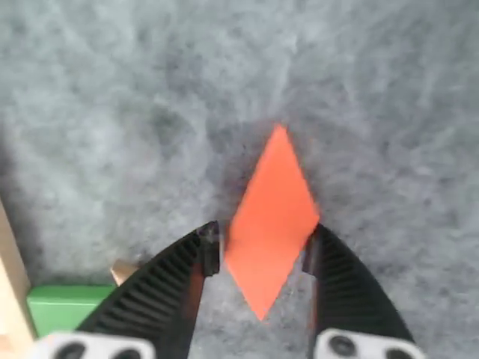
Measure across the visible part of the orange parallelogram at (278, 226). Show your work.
Actual size ≈ 2.4 cm
Edges: (239, 207), (306, 239)
Size in pixels = √((306 − 239)² + (239 − 207)²) = 74 px
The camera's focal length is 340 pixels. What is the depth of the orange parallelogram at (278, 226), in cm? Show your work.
Distance = focal length × actual size / size in pixels = 340 × 2.4 / 74 = 11.0 cm
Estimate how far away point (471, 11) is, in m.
0.092
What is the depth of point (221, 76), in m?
0.100
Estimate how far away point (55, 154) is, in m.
0.112
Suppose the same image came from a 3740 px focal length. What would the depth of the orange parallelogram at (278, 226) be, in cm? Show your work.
Distance = focal length × actual size / size in pixels = 3740 × 2.4 / 74 = 121.3 cm
